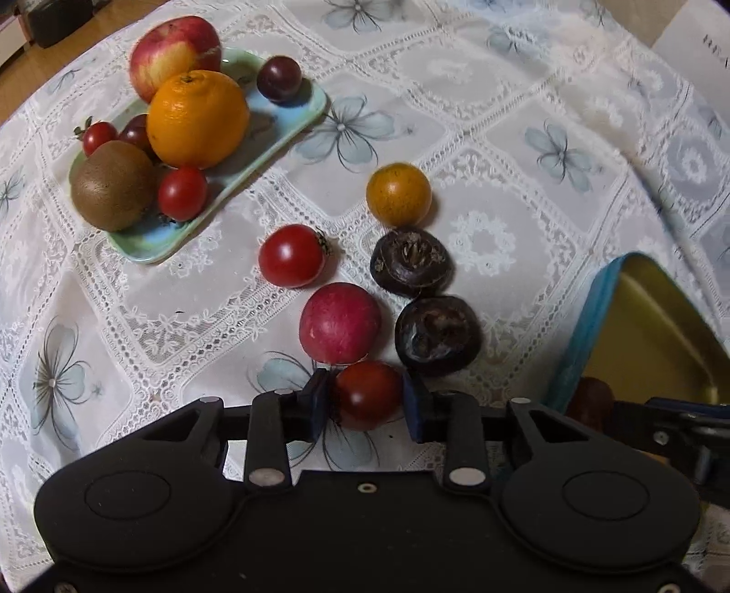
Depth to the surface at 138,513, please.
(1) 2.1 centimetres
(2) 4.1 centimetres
2
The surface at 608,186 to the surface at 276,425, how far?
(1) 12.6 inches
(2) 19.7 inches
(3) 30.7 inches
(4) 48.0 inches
1
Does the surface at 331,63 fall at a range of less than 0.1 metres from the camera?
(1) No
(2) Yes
1
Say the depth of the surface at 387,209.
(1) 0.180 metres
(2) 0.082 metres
1
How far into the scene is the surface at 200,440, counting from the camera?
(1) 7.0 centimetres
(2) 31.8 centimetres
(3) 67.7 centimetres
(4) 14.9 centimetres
1
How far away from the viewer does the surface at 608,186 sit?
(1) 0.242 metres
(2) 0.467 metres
1
